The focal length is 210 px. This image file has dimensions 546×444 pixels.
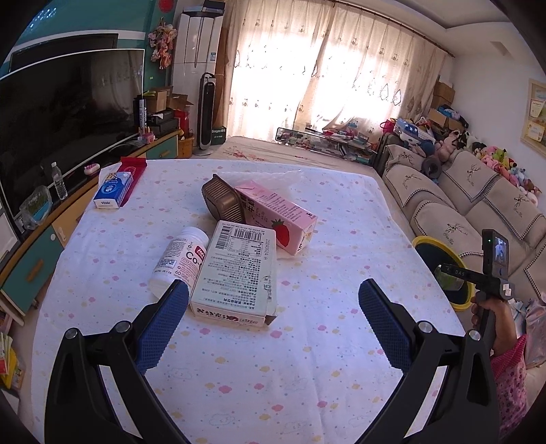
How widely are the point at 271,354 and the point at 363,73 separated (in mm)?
2957

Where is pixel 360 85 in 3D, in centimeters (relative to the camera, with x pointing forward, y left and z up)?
(207.2, -114.3, 178.2)

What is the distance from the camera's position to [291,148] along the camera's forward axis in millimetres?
2305

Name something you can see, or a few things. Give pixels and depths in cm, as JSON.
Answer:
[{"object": "bin", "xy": [440, 253], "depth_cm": 44.3}, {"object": "pink strawberry milk carton", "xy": [276, 215], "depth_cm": 26.1}, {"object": "pale green carton", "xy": [235, 273], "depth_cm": 20.3}, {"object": "brown foil tray", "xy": [222, 202], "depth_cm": 25.5}, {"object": "blue tissue pack", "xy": [113, 190], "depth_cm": 28.0}, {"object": "red packet", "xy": [133, 171], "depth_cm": 34.9}]

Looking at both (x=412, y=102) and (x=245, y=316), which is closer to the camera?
(x=245, y=316)

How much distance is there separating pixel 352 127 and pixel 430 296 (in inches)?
107.62

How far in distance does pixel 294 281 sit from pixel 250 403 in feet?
0.489

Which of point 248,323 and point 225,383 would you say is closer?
point 225,383

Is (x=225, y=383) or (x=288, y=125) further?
(x=288, y=125)

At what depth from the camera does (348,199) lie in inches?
16.30

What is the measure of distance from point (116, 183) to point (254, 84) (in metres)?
2.632

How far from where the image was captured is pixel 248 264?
0.703 ft

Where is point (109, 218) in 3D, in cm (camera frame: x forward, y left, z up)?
(26.8, 26.3, 1.2)

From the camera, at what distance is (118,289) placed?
0.187m

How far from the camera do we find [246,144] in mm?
2186

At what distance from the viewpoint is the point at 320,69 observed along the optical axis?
2064 mm

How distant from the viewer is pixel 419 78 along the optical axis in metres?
1.741

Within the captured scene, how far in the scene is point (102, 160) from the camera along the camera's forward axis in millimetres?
1120
